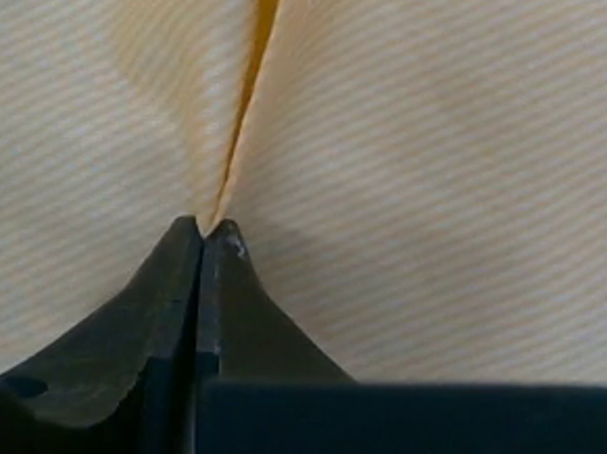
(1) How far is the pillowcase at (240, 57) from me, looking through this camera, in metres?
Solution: about 0.150 metres
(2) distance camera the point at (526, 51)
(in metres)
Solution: about 0.148 metres
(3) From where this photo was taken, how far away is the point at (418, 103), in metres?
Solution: about 0.150 metres
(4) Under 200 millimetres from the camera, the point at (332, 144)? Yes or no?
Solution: yes
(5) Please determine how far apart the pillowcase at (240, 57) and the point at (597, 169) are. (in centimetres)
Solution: about 6.7 centimetres
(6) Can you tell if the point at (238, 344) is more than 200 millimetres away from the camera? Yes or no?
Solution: no
